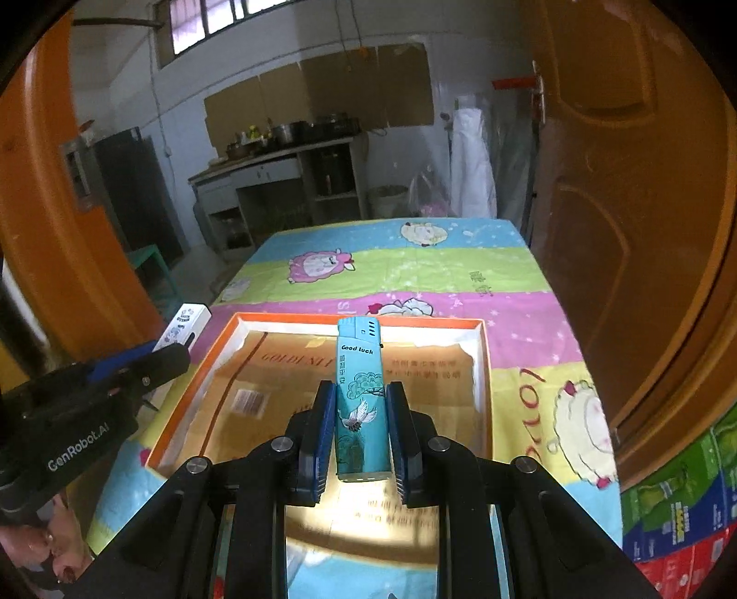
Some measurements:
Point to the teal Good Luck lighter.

(x=359, y=396)

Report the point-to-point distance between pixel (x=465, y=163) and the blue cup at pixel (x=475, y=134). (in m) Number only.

No blue cup visible

